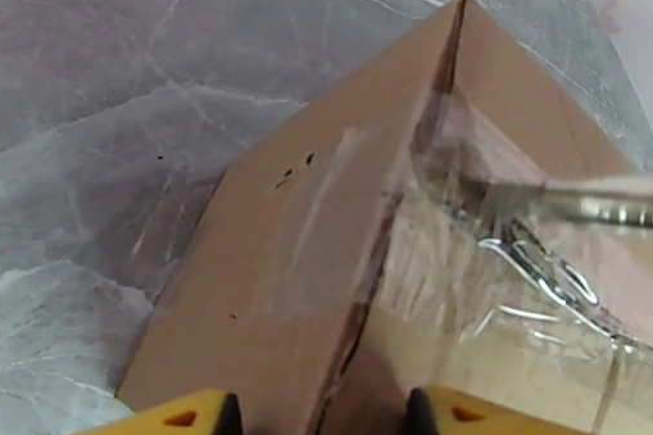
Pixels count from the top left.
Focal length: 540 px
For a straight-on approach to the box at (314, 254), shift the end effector 0.5 centimetres left and 1.0 centimetres up.
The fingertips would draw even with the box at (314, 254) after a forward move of 3.4 centimetres.
